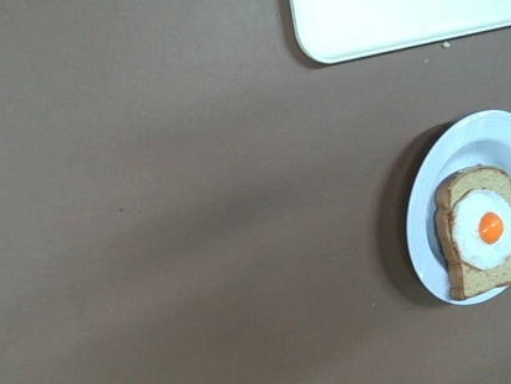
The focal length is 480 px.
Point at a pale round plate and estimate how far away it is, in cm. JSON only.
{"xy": [494, 138], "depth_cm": 52.6}
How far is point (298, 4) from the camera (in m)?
0.434
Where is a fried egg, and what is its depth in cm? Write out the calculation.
Location: (485, 220)
Edges: (482, 268), (488, 190)
Size in the image = √((488 − 482)² + (268 − 190)²) = 78 px
Real size ≈ 8.7 cm
Depth = focal length × real size ÷ size in the image = 480 × 8.7 ÷ 78 = 53.5 cm
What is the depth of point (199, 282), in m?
0.454
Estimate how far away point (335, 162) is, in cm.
48.6
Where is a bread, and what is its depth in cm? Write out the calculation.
Location: (469, 280)
Edges: (466, 168), (493, 286)
Size in the image = √((493 − 466)² + (286 − 168)²) = 121 px
Real size ≈ 13.7 cm
Depth = focal length × real size ÷ size in the image = 480 × 13.7 ÷ 121 = 54.3 cm
